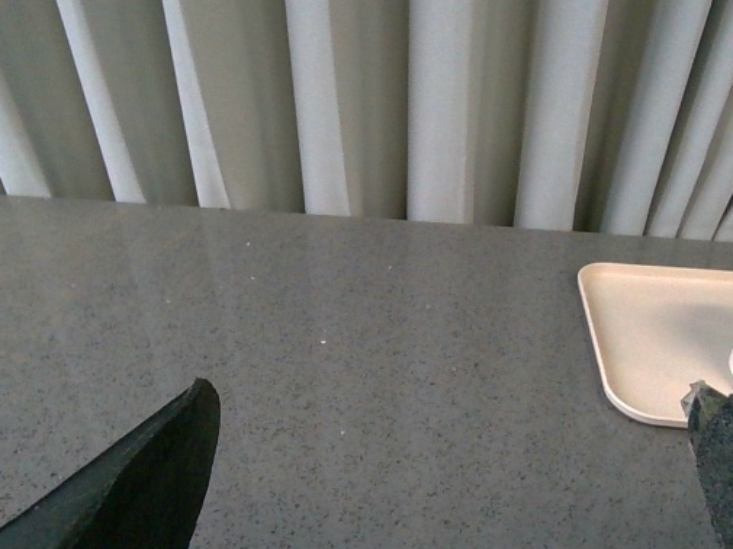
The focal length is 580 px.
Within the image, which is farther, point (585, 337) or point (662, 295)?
point (662, 295)

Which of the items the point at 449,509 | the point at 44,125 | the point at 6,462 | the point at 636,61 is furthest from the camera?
the point at 44,125

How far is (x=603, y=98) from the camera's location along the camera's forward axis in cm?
62.1

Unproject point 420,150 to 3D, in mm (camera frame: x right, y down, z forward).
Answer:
(62, -141, 657)

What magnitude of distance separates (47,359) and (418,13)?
462 millimetres

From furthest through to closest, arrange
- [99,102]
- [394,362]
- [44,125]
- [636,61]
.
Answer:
[44,125], [99,102], [636,61], [394,362]

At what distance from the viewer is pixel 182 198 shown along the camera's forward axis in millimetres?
770

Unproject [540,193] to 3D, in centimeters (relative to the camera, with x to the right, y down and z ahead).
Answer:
(20.2, -9.3, 66.1)

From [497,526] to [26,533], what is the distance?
322mm

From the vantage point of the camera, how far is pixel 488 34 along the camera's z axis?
1.912ft

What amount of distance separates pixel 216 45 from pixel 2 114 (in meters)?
0.295

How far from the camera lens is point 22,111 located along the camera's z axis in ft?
2.366

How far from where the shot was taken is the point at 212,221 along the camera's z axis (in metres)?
0.712

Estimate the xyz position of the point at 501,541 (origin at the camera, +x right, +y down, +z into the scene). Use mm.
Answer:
(79, 156, 333)

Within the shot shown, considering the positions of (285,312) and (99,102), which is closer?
(285,312)

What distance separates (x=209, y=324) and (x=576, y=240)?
1.352ft

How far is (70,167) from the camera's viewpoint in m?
0.784

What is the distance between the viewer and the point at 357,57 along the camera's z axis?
61.8cm

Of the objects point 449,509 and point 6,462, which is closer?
point 449,509

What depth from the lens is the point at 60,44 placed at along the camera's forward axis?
68.5cm

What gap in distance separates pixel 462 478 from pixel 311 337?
7.49 inches

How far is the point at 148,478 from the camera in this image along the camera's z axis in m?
0.077

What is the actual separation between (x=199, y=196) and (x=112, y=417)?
373 millimetres
